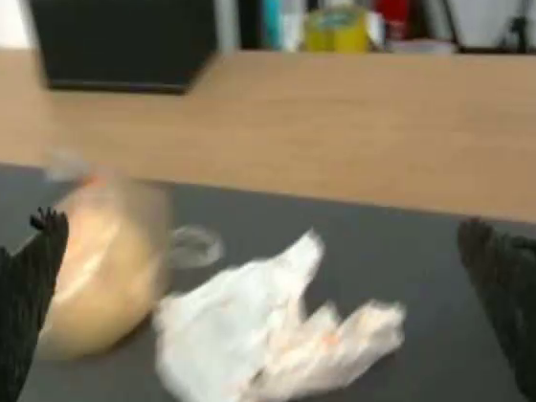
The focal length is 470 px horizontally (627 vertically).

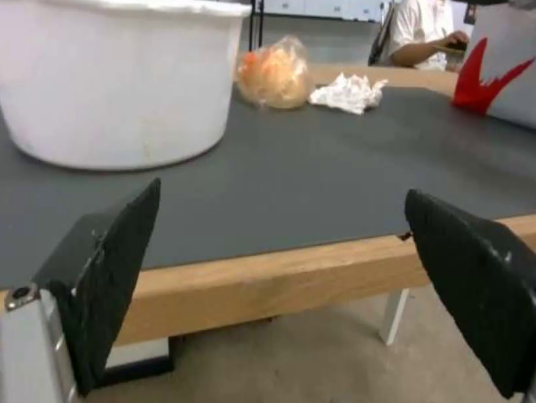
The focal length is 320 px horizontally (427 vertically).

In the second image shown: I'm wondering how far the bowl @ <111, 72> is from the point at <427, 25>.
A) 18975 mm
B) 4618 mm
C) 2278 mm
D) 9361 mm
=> C)
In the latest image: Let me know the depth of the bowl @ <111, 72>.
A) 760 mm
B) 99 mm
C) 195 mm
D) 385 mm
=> C)
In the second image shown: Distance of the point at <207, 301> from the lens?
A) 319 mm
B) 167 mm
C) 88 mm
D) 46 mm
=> B)
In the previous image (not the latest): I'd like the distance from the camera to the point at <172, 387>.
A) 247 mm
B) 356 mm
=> A)
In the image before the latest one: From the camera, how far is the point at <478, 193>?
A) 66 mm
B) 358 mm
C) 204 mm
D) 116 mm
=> B)
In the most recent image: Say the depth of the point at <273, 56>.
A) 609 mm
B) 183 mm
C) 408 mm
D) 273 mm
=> C)
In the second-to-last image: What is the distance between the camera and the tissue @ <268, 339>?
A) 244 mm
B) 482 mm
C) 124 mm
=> A)
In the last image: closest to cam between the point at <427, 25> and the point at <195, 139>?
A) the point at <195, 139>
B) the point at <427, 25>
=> A)
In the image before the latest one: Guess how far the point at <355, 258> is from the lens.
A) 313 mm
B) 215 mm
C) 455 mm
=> A)
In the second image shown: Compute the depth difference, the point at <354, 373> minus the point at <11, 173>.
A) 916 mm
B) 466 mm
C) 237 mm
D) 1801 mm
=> A)
